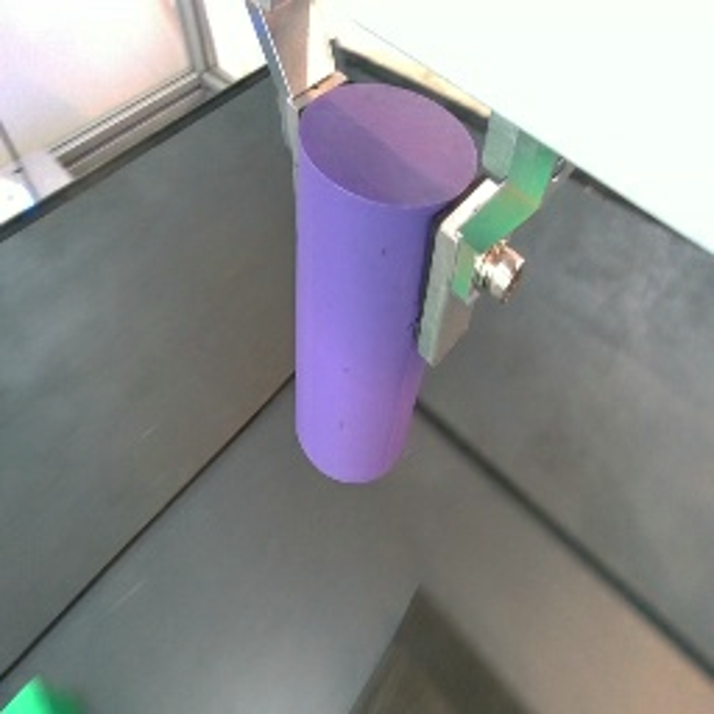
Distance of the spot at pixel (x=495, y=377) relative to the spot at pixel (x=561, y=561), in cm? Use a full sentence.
The spot at pixel (x=561, y=561) and the spot at pixel (x=495, y=377) sit about 13.0 centimetres from each other.
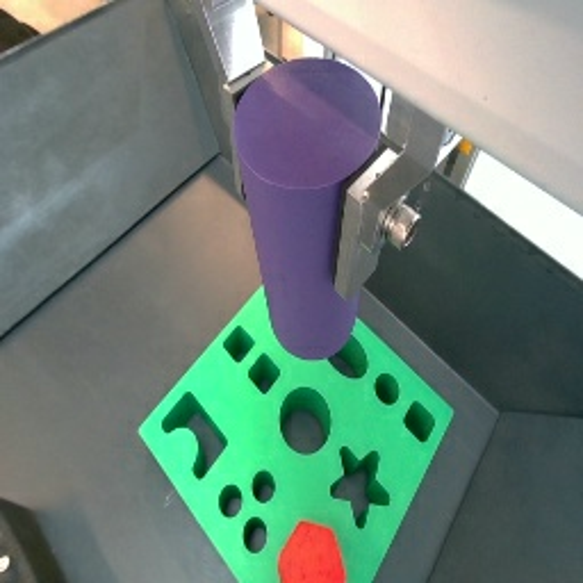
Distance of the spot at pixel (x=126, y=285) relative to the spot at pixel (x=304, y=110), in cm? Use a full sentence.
The spot at pixel (x=304, y=110) and the spot at pixel (x=126, y=285) sit about 42.5 centimetres from each other.
